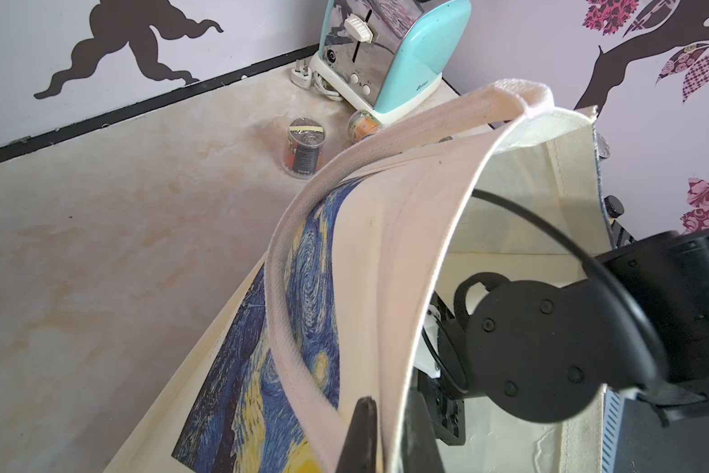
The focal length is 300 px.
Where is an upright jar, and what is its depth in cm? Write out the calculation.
Pixel: (306, 147)
Edges: (286, 143), (320, 152)
Apparent span = sqrt((320 - 286)^2 + (152 - 143)^2) = 35 px
Actual span ≈ 4.9 cm
Distance = focal length * actual span / apparent span = 300 * 4.9 / 35 = 42.0 cm
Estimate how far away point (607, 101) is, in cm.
63.2
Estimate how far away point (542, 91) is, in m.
0.12
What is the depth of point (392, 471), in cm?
6.9
